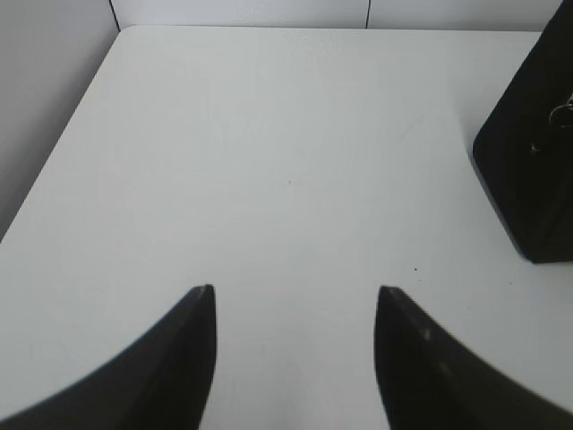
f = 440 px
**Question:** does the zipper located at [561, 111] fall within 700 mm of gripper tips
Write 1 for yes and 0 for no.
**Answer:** 1

